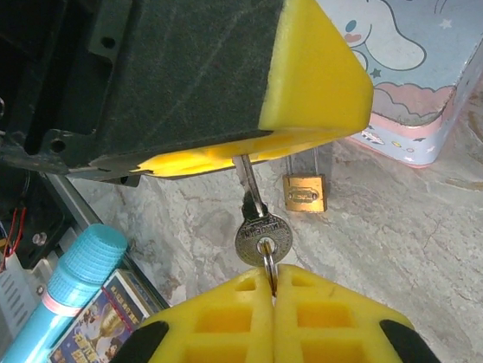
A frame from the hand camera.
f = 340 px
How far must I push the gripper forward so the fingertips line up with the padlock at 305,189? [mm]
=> 132 millimetres.
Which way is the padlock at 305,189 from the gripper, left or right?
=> Right.
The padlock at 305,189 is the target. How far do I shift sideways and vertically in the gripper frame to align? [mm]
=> 23 millimetres to the right, 47 millimetres down.
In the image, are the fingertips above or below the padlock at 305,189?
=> Below.
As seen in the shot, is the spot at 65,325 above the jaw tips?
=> No.
